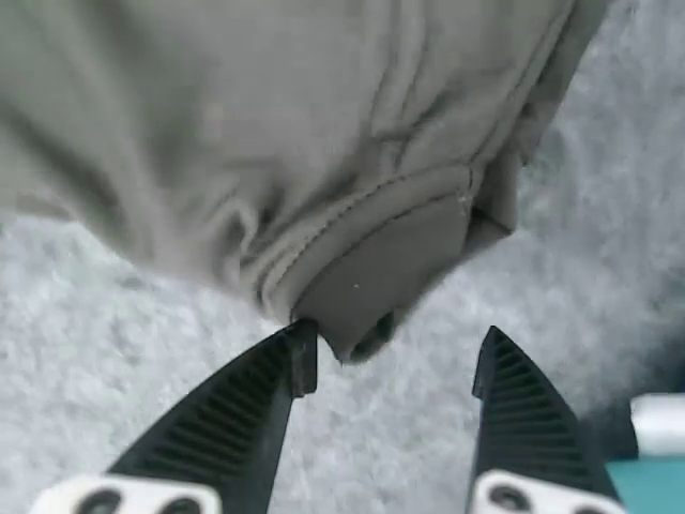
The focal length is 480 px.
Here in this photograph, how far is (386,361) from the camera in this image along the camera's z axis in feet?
0.541

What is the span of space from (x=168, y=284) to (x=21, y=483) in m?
0.118

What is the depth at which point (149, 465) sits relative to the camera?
0.080 metres

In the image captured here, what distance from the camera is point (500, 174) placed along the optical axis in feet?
0.428

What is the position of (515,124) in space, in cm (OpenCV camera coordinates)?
(4.2, -3.4, 12.6)

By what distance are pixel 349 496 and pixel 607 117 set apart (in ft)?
0.531

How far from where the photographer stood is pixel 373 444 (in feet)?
0.593

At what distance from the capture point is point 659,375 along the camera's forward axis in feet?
0.543

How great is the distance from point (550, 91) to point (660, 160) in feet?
0.130

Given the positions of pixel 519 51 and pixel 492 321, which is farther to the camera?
pixel 492 321

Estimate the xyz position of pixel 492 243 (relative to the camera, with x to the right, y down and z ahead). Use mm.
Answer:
(42, -4, 144)

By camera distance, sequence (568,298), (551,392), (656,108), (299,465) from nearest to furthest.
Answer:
(551,392) → (656,108) → (568,298) → (299,465)

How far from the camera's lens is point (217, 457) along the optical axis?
85 millimetres

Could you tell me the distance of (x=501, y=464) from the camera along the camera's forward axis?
83mm

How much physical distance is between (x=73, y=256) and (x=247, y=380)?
0.083m

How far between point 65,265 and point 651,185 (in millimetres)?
176

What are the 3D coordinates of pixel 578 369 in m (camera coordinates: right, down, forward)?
(0.077, 0.038, 0.165)

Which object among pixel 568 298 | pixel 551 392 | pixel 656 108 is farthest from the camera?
pixel 568 298

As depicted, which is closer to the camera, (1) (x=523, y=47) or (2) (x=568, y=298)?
(1) (x=523, y=47)

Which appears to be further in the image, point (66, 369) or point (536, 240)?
point (66, 369)

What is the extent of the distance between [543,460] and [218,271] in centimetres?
9.8

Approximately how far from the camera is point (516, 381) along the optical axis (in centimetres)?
10.5

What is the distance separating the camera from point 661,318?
15.6cm
